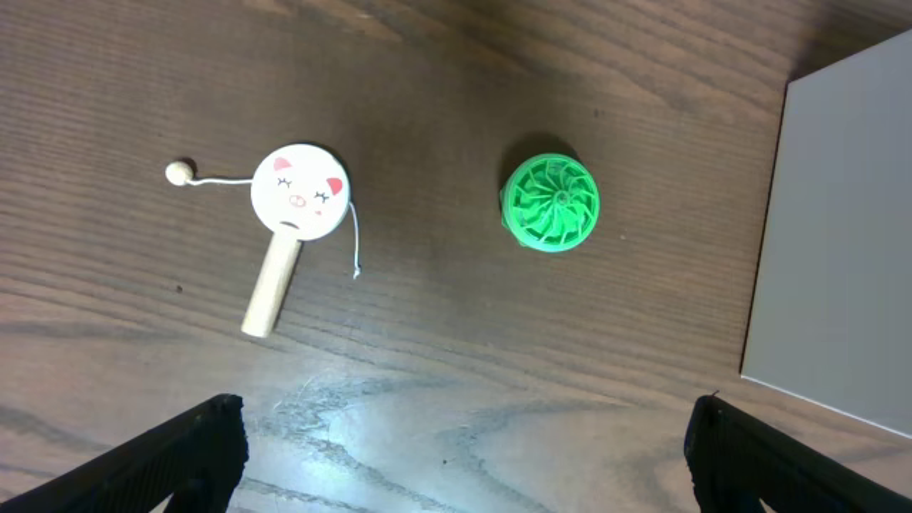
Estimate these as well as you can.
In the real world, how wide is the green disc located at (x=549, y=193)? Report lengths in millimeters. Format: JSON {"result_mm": 51}
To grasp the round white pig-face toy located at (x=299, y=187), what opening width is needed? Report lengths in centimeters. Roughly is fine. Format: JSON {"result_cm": 5}
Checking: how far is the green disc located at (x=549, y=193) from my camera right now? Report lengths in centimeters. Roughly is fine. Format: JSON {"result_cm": 24}
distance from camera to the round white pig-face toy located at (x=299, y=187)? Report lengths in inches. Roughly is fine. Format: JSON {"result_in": 9}
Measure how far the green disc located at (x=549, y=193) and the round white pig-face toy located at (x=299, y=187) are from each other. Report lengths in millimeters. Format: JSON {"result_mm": 129}
